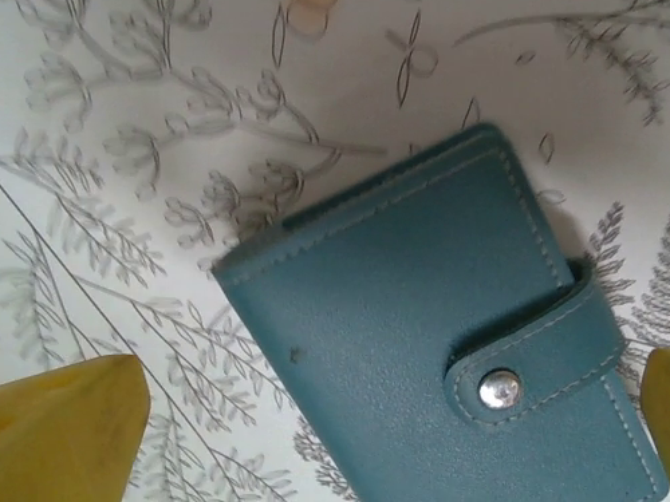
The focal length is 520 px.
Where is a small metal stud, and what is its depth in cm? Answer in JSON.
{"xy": [500, 391], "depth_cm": 11.6}
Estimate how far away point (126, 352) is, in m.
0.143
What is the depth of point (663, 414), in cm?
8.6
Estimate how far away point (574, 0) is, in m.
0.118
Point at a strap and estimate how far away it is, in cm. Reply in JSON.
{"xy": [564, 350], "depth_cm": 11.5}
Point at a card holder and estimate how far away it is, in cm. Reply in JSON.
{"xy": [416, 307], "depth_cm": 11.5}
